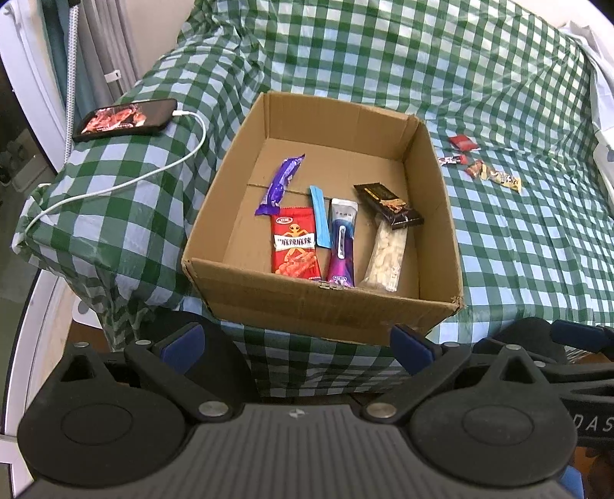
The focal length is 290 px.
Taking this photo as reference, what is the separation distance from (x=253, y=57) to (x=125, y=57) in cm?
54.3

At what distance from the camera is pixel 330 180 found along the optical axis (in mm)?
457

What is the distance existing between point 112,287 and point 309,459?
29.6 centimetres

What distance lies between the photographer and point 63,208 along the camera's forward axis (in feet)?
0.749

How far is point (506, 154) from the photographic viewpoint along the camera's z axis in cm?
59.1

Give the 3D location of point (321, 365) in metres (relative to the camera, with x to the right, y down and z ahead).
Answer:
(0.033, 0.160, 0.396)

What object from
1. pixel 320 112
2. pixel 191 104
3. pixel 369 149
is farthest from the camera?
pixel 369 149

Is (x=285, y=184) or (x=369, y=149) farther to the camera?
(x=369, y=149)

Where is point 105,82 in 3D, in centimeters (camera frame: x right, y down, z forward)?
(-56.1, -50.4, 57.0)

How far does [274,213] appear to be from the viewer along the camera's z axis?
0.404 metres

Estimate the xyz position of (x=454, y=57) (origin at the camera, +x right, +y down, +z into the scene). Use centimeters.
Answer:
(41.1, -52.2, 53.1)

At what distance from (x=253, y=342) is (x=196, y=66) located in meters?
0.501

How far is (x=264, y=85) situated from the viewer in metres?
0.595

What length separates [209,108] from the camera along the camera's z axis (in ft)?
1.388

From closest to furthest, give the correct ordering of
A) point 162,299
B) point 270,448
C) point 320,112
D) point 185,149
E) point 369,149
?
point 270,448, point 162,299, point 185,149, point 320,112, point 369,149

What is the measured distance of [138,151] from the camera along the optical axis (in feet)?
0.989

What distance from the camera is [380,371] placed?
0.416 metres

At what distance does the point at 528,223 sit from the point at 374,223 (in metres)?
0.399

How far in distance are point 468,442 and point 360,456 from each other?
0.076ft

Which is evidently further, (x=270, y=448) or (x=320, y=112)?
(x=320, y=112)

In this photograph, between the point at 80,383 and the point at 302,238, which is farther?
the point at 302,238

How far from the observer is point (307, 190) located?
0.440 metres

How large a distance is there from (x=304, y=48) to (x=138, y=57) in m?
0.665
